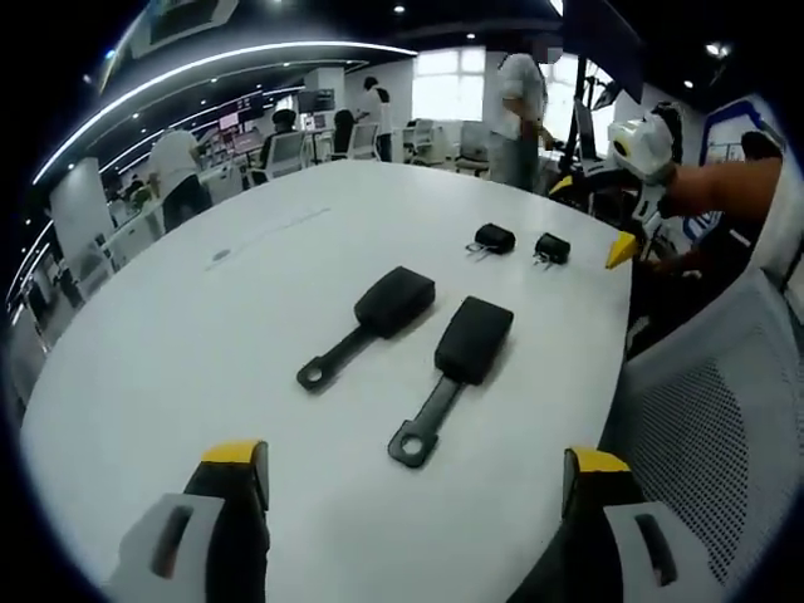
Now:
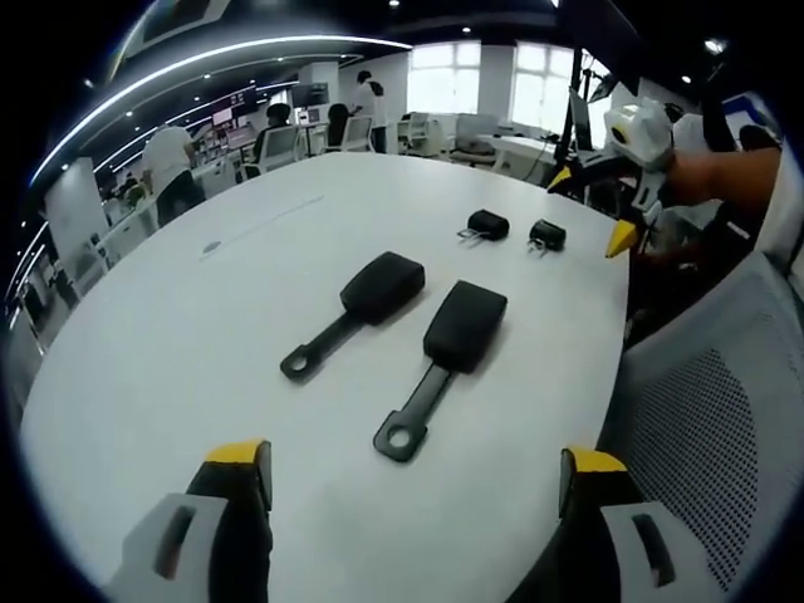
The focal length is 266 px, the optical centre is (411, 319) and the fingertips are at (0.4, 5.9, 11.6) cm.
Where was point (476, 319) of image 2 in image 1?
[484, 333]
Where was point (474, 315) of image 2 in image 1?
[482, 330]
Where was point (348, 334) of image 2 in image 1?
[361, 347]
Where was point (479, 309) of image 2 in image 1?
[487, 324]
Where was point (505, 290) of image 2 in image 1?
[511, 305]
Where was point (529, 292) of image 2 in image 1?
[534, 305]
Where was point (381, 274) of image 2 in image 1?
[393, 289]
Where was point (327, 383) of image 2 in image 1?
[341, 394]
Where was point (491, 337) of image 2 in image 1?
[498, 350]
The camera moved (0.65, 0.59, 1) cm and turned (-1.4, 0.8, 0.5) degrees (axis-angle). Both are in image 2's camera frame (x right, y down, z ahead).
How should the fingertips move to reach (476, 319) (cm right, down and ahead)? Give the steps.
Same point in image 1: (484, 333)
Lens distortion: small
Corrected for the turn = (484, 333) rotated by (1.4, -0.8, -0.5) degrees = (480, 326)
Shift in y = 326 − 319 = 7 px, too small to triangulate
Estimated depth ≈ 20.3 cm
Right of the camera = (x − centre x) × depth / focal length = (476 − 411) × 20.3 / 266 = 5.0 cm
Down from the camera = (y − centre y) × depth / focal length = (319 − 319) × 20.3 / 266 = 0.0 cm
Offset = (right, down, depth) − fingertips = (5.0, 0.0, 20.3) − (0.4, 5.9, 11.6) = (4.6, -5.9, 8.7) cm
Would the fingertips close on that exact spot? no
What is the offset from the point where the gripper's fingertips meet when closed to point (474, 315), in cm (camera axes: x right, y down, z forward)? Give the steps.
Same point in image 1: (482, 330)
Lens distortion: small
Corrected for the turn = (482, 330) rotated by (1.4, -0.8, -0.5) degrees = (478, 323)
Shift in y = 323 − 315 = 8 px, too small to triangulate
Estimated depth ≈ 20.5 cm
Right of the camera = (x − centre x) × depth / focal length = (474 − 411) × 20.5 / 266 = 4.9 cm
Down from the camera = (y − centre y) × depth / focal length = (315 − 319) × 20.5 / 266 = -0.3 cm
Offset = (right, down, depth) − fingertips = (4.9, -0.3, 20.5) − (0.4, 5.9, 11.6) = (4.5, -6.2, 8.9) cm
Would the fingertips close on that exact spot? no
